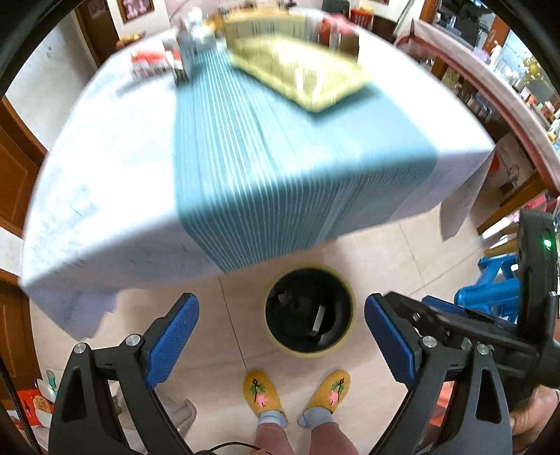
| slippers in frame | yep |
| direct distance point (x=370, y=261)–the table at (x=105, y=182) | 81.5 cm |
